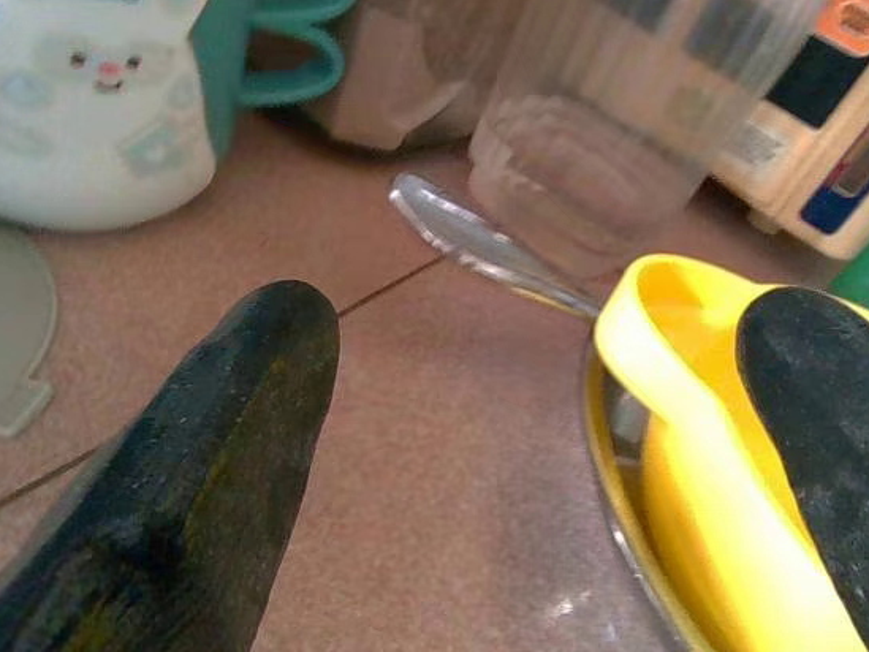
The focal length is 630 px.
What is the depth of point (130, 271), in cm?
16.7
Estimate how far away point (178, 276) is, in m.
0.172
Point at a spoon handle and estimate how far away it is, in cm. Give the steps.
Pixel: (467, 241)
Edges: (393, 187), (574, 314)
Apparent span = √((574 - 393)² + (314 - 187)²) = 221 px
Real span ≈ 8.4 cm
Distance from the camera = focal length × real span / apparent span = 630 × 8.4 / 221 = 23.9 cm
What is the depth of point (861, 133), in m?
0.269
